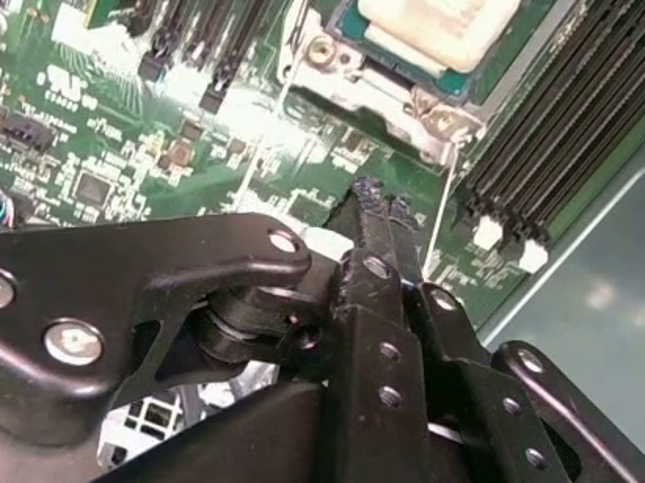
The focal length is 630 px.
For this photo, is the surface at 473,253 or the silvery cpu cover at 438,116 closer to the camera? The silvery cpu cover at 438,116 is closer.
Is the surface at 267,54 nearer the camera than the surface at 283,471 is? No.
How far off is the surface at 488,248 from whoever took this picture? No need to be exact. Maybe 0.22 meters.
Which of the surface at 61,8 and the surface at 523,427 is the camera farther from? That's the surface at 61,8.
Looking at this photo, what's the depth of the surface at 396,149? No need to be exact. It's 0.22 meters away.
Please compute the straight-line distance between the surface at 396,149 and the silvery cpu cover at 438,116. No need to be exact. Approximately 0.02 meters.
